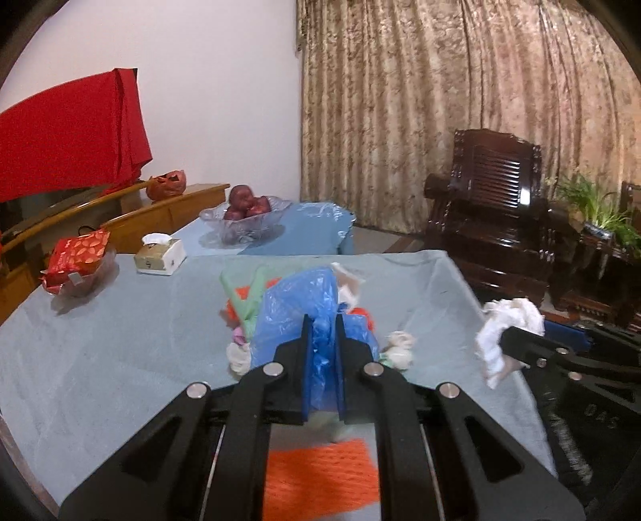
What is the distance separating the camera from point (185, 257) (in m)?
0.548

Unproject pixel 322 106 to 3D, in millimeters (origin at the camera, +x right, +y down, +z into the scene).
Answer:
(0, -1558, 2102)

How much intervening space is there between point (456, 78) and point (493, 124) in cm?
46.8

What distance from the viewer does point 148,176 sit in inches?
48.16

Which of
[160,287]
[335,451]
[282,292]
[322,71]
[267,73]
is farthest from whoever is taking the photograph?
[322,71]

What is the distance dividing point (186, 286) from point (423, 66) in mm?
2251

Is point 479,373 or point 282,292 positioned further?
point 479,373

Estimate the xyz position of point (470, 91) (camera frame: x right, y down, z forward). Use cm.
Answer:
(113.0, -131.3, 128.1)

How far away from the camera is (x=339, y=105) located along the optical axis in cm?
200.1

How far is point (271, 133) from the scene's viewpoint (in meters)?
2.039

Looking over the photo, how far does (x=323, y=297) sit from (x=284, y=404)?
0.219 feet

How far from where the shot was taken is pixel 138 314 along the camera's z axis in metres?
0.353

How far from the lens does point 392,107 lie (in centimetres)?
177.3

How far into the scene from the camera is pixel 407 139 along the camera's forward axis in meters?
1.827

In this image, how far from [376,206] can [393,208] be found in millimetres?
164

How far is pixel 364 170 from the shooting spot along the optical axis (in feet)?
7.033
